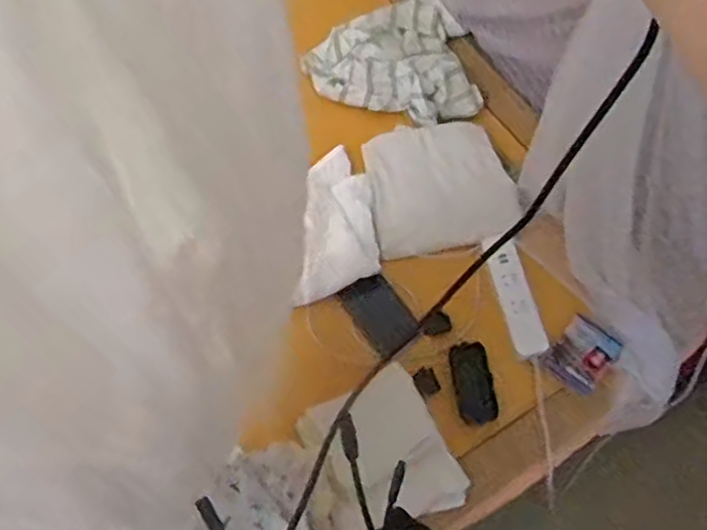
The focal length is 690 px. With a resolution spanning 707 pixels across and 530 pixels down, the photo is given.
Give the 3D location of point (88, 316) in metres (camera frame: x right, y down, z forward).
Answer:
(-0.122, 0.024, 0.320)

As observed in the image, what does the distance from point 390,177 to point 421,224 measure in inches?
3.56

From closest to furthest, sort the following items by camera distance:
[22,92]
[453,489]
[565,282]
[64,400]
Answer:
[22,92] < [64,400] < [453,489] < [565,282]

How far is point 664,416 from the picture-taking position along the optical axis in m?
0.90

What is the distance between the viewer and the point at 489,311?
96.3 cm

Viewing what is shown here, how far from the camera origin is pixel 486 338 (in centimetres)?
95.2

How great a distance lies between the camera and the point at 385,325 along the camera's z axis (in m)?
0.99

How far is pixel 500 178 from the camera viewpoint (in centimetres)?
104.3

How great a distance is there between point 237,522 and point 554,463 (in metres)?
0.41

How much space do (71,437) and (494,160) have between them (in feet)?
2.70

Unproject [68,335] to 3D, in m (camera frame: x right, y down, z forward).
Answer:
(-0.128, 0.032, 0.311)

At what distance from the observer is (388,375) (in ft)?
3.00

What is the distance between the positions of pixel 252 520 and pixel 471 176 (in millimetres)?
585

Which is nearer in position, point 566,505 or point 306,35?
point 566,505

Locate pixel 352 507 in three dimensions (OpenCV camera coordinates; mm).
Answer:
(-2, 292, 832)

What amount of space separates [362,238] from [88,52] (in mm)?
768

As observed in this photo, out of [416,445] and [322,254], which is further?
[322,254]

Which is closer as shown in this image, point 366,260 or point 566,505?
point 566,505

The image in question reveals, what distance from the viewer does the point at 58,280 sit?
0.29 m

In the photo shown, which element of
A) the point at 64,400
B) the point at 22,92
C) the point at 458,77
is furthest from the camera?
the point at 458,77

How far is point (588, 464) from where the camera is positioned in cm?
89.6

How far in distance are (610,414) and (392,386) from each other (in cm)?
28.9

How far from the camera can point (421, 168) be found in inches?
42.22
